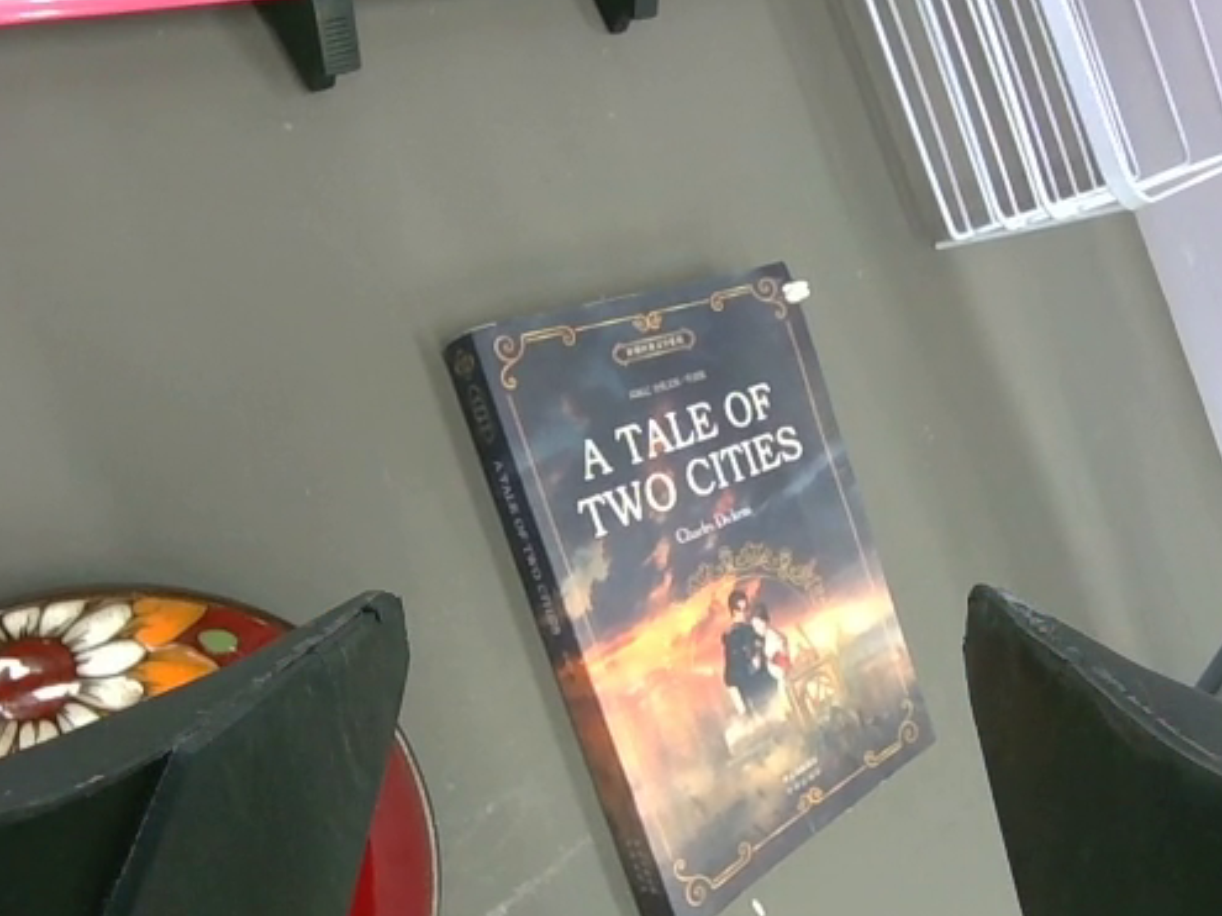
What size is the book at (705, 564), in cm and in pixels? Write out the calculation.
Actual size ≈ 20.7 cm
Edge pixels: (617, 300), (798, 843)
Size in the image = √((798 − 617)² + (843 − 300)²) = 572 px
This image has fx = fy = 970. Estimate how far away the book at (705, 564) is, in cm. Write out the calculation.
Distance = focal length × actual size / size in the image = 970 × 20.7 / 572 = 35.1 cm
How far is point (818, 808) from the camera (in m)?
0.359
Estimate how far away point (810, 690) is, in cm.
36.8
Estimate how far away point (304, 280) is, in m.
0.292
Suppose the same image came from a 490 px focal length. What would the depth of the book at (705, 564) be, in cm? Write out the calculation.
Distance = focal length × actual size / size in the image = 490 × 20.7 / 572 = 17.7 cm
